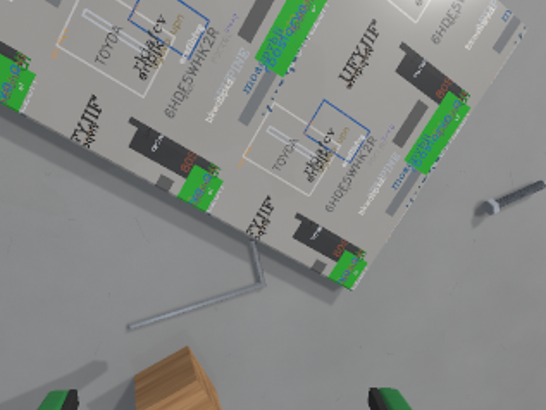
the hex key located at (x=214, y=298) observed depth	226 mm.
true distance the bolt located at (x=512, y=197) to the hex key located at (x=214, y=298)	167 mm.
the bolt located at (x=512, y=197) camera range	263 mm.
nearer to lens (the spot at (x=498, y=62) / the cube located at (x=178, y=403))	The cube located at (x=178, y=403).
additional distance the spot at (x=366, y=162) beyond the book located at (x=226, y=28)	33 mm.
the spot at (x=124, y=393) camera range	225 mm.
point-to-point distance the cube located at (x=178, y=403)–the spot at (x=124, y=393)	43 mm.
